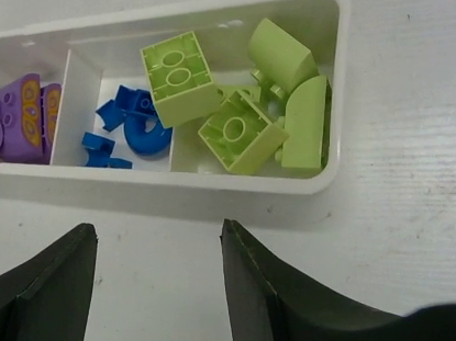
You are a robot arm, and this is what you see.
Seen through the back of a slide of this image, which side holds the white tray @ x=89, y=54, left or right? Answer: right
To push the white tray @ x=89, y=54 off the farther of the photo's left and right edges, which side of it do I poke, right or left? Answer: left
